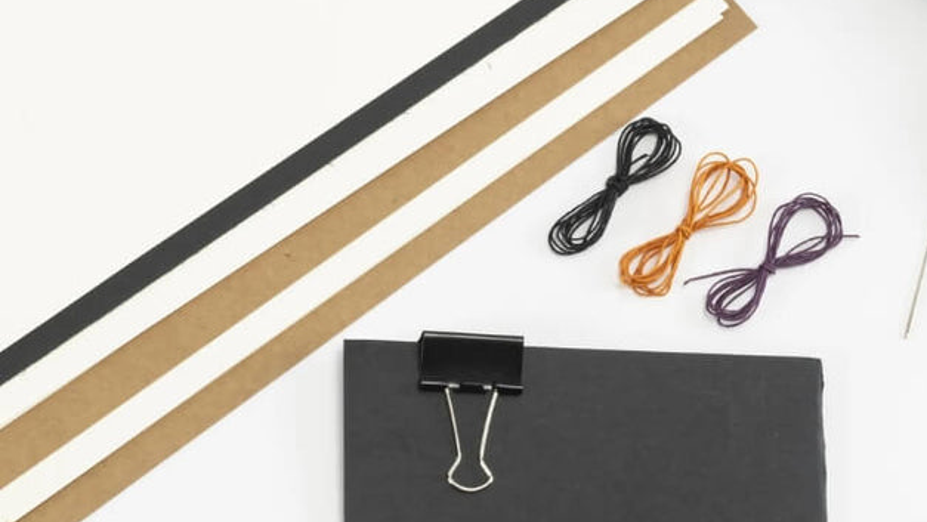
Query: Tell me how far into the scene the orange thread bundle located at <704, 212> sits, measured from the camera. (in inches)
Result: Somewhere near 29.8 in.
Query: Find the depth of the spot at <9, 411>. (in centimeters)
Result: 70.1 cm.
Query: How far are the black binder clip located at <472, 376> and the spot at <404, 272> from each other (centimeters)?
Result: The distance is about 4.4 cm.
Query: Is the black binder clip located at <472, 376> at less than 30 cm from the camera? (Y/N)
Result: N.
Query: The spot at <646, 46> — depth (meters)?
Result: It's 0.769 m away.
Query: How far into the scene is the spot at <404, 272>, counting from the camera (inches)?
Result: Estimated at 29.1 in.
